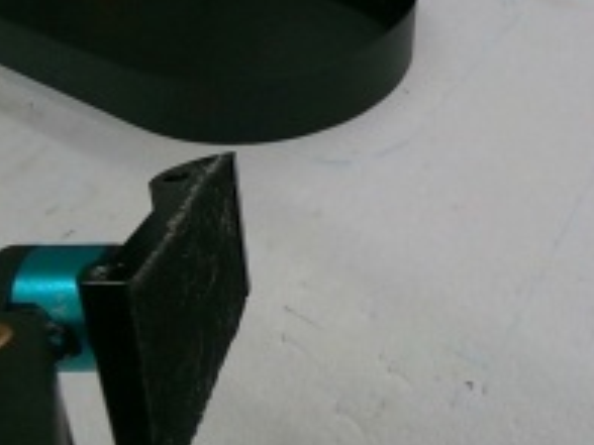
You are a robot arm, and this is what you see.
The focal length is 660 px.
Of pixel (592,258) and the tray at (256,83), which one is farther from the camera? Reply in plain English.
Answer: Out of the tray at (256,83) and pixel (592,258), the one further from the camera is the tray at (256,83).
Estimate how far pixel (537,52) lies from the tray at (256,83) in the physical scene. Measure in meters. Reply in plain English.
Answer: A string stretched from the tray at (256,83) to pixel (537,52) would measure 0.145 m.
Pixel (556,225) is how far from the camera, in meters? Reply in plain English.
Answer: The photo places pixel (556,225) at a depth of 0.225 m.
which one closer to camera, pixel (422,228) or pixel (140,358)? Reply in plain English.
Answer: Between pixel (422,228) and pixel (140,358), the one more in the foreground is pixel (140,358).
Work out how far pixel (537,52) is from the camera's viewpoint. Measure in meters. Reply in plain English.
Answer: Along the camera's viewing axis, pixel (537,52) is 0.305 m out.
Please tell me the depth of pixel (489,231) as seen from the camera. Measure in meters. Reply in plain English.
Answer: Pixel (489,231) has a depth from the camera of 0.226 m.
Please determine how far apart pixel (489,231) and pixel (422,228) are. Measure in meters. Reply in plain English.
Answer: Pixel (422,228) lies at a distance from pixel (489,231) of about 0.024 m.
How far away does pixel (140,261) sit from the point where this was shot, in meters? Reply in plain English.
Answer: The range from the camera to pixel (140,261) is 0.080 m.
